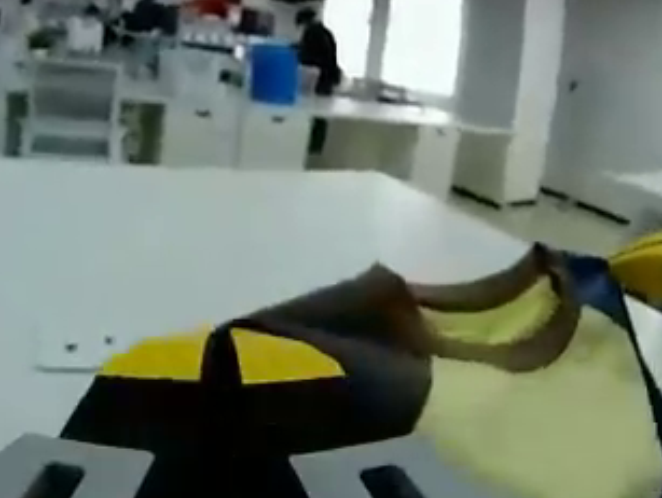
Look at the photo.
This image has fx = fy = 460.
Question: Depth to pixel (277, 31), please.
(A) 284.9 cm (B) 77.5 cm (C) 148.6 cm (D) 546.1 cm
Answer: (D) 546.1 cm

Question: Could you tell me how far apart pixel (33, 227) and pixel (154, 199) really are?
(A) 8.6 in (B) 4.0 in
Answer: (A) 8.6 in

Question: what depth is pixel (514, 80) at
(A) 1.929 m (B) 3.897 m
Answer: (B) 3.897 m

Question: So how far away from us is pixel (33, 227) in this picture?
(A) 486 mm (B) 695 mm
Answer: (A) 486 mm

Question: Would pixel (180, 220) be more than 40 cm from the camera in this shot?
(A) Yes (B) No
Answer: (A) Yes

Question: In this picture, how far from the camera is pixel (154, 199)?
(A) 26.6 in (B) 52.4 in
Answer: (A) 26.6 in

